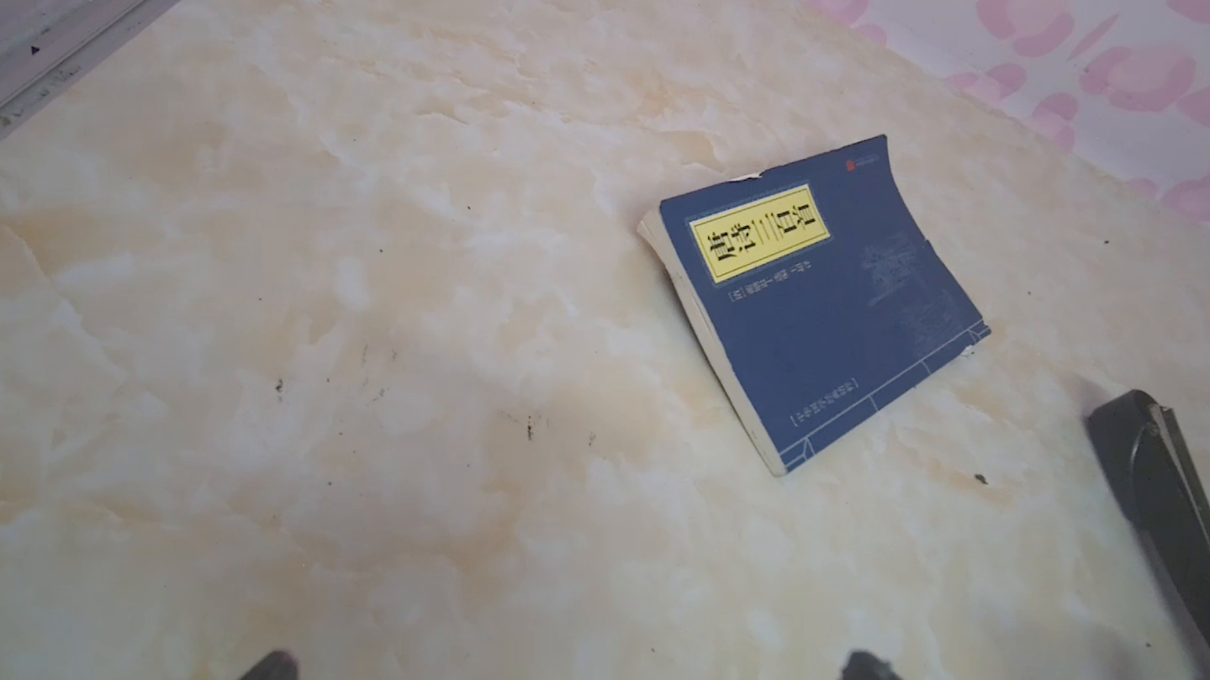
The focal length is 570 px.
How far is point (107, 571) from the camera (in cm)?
17.1
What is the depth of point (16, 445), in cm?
17.8
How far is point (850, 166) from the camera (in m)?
0.329
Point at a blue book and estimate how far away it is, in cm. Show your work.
Pixel: (829, 308)
Edges: (756, 175), (882, 406)
Span in pixels = √((882 - 756)² + (406 - 175)²) = 263 px
Physical span ≈ 12.7 cm
Distance from the camera = focal length · physical span / span in pixels = 570 · 12.7 / 263 = 27.5 cm
